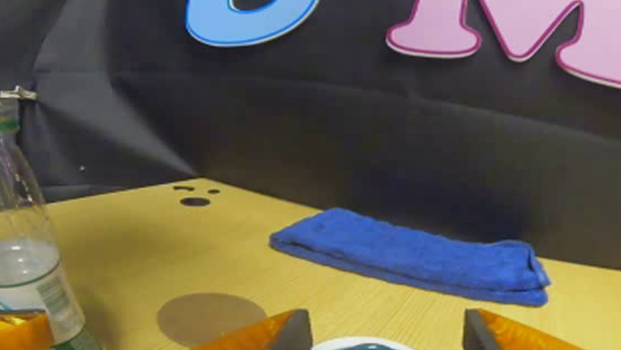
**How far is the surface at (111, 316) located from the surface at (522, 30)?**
Around 0.604 meters, point to point.

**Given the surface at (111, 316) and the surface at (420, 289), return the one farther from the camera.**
The surface at (420, 289), I'd say.

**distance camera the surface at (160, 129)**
It's 0.747 meters away.

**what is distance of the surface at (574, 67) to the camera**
It's roughly 0.344 meters from the lens.

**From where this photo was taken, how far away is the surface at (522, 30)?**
0.368 meters from the camera.

